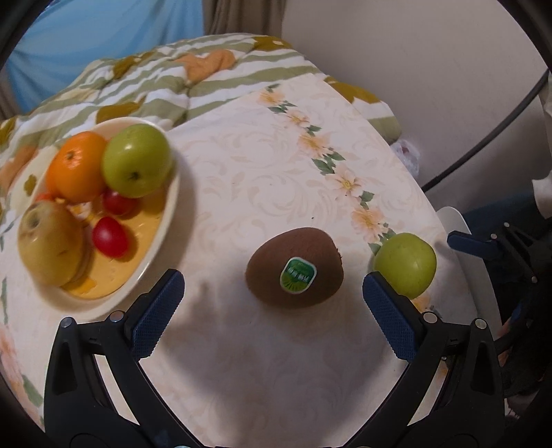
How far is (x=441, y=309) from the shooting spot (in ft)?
0.48

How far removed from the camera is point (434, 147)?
52.8cm

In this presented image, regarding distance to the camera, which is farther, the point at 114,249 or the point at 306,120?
the point at 306,120

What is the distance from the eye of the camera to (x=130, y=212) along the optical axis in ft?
0.51

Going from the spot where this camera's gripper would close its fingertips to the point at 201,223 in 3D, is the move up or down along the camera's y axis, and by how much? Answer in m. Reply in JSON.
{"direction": "up", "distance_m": 0.024}

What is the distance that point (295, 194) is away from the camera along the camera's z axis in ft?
0.62

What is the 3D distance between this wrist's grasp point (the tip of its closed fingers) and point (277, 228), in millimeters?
45

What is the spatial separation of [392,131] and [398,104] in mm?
271

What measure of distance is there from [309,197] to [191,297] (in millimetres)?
130

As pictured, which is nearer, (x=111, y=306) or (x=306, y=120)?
(x=111, y=306)

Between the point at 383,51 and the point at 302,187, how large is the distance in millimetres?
723

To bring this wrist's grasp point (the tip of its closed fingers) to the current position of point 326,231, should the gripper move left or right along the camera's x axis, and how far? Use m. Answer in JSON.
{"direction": "right", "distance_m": 0.044}

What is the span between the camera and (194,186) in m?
0.18

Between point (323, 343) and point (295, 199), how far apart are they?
0.12 m

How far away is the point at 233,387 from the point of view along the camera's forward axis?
4.35 inches

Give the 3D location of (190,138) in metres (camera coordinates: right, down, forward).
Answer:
(-0.090, -0.078, 0.207)

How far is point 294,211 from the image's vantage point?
0.593ft

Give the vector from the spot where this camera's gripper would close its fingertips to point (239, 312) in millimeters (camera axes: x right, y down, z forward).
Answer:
(-24, 38, 8)

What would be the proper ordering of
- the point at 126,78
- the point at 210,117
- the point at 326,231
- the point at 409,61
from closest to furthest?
the point at 326,231 → the point at 210,117 → the point at 409,61 → the point at 126,78

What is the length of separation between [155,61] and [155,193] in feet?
2.72

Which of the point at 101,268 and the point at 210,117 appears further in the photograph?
the point at 210,117

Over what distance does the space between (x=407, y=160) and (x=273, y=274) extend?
27.51 inches

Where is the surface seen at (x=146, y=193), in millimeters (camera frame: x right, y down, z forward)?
(-91, -12, 130)

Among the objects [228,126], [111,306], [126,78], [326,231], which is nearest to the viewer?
[111,306]

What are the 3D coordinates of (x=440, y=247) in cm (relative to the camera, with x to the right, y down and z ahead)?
(17.2, 3.8, 16.9)

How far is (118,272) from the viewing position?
0.429ft

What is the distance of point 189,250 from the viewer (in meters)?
0.15
